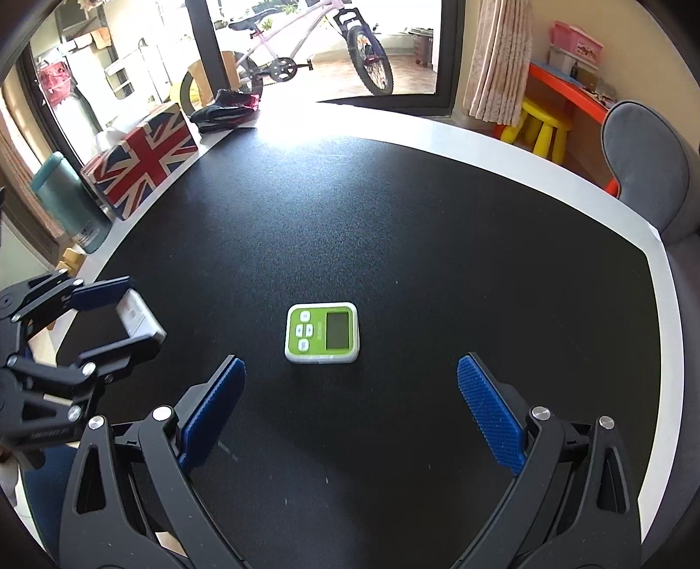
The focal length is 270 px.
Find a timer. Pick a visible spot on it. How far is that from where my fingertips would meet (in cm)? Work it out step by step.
Where the fingertips would meet: pixel (351, 358), depth ≈ 12.9 cm
Timer: pixel (322, 332), depth ≈ 17.1 cm
Forward = object depth − fingertip depth = 17.1 − 12.9 = 4.2 cm
Right of the fingertips ≈ -1.8 cm
Down from the fingertips ≈ -0.5 cm
Distance = √(forward² + right² + down²) = √(4.2² + (-1.8)² + (-0.5)²) = 4.6 cm
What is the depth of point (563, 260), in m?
0.192
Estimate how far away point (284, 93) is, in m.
1.185
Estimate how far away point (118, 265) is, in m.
0.233
